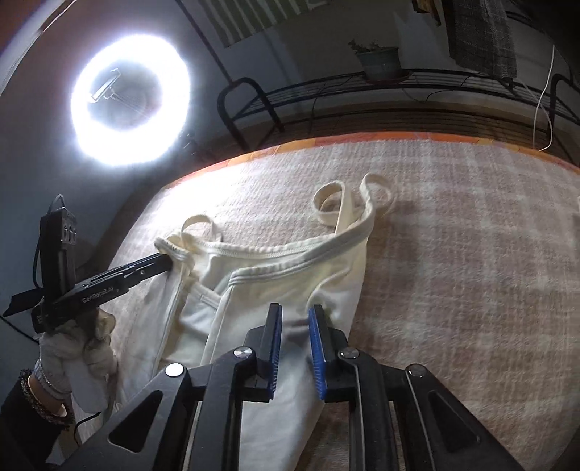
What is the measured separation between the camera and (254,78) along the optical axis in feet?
3.322

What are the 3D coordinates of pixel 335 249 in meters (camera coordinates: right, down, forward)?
(0.026, -0.001, 0.133)

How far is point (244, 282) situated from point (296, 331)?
5.0cm

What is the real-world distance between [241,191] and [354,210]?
14.9 centimetres

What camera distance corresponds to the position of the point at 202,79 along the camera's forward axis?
1039 mm

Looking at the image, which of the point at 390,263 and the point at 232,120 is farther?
the point at 232,120

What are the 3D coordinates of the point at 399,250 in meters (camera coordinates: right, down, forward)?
(0.068, -0.001, 0.130)

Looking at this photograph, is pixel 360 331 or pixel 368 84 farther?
pixel 368 84

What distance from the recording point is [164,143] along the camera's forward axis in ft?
1.159

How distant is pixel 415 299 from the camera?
0.361 feet

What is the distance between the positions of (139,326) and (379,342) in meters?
0.234

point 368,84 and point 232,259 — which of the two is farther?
point 368,84

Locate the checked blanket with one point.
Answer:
[453,254]

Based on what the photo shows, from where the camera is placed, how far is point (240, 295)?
14.6cm

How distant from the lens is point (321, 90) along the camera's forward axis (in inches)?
25.83

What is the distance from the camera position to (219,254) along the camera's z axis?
17.8cm

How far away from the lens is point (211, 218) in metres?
0.248

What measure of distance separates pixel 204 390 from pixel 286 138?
1061 millimetres
